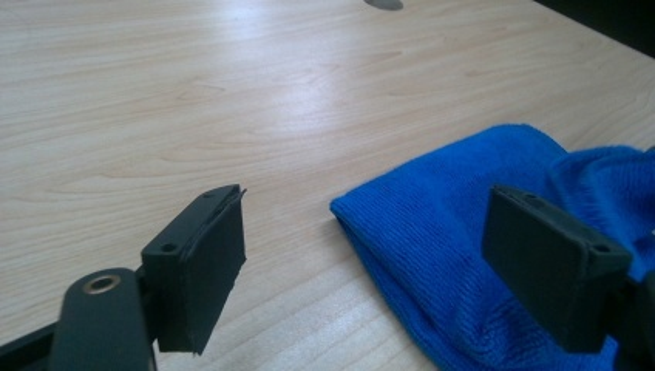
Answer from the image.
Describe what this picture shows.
A blue cloth lies on a light wood-grain table, with the two black fingers of a gripper reaching in from the bottom of the view.
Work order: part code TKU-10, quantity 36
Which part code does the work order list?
The work order lists part code TKU-10.
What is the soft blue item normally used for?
Wiping or drying things
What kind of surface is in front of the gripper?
A light wood-grain tabletop
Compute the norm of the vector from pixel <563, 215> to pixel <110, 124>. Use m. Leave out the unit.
0.226
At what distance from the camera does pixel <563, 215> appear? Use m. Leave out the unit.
0.078
